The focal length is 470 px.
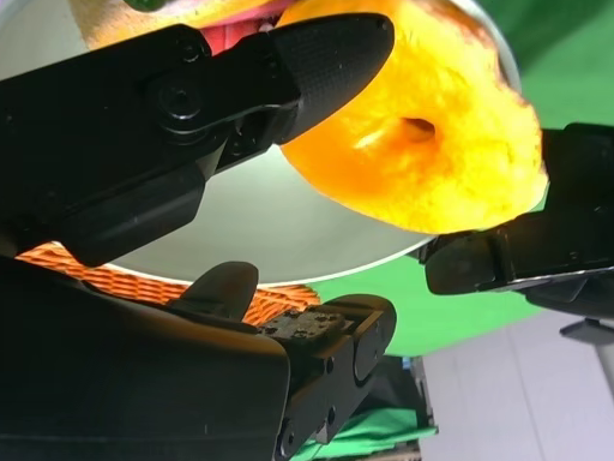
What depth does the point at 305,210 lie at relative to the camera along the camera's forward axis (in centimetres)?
28.0

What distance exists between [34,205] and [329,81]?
5.6cm

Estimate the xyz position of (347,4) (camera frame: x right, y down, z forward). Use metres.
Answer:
(0.011, -0.062, 0.130)

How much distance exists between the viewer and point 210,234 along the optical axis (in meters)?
0.267

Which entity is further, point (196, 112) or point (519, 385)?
point (519, 385)

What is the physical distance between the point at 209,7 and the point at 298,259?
16.6 centimetres

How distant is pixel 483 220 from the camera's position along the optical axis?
0.168 m

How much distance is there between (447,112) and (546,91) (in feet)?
0.611

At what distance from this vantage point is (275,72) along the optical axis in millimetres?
84

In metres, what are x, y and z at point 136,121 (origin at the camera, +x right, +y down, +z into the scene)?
(-0.027, -0.017, 0.073)

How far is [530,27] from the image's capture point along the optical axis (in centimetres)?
24.3

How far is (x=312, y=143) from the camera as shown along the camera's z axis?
0.178 m

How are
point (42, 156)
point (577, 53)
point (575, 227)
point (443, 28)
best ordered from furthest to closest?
point (577, 53), point (575, 227), point (443, 28), point (42, 156)

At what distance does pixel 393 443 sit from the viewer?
3.650 feet

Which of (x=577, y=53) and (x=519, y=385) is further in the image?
(x=519, y=385)

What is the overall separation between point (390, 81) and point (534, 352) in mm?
2405

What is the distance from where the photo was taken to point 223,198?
273 millimetres

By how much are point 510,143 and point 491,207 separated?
31 millimetres

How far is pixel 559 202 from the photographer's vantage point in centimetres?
20.0

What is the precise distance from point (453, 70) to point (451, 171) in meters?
0.037

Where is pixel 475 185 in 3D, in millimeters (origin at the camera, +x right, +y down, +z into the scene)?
(55, -15, 155)

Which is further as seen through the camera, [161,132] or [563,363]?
[563,363]

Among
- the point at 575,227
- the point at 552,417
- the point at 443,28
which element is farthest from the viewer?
the point at 552,417
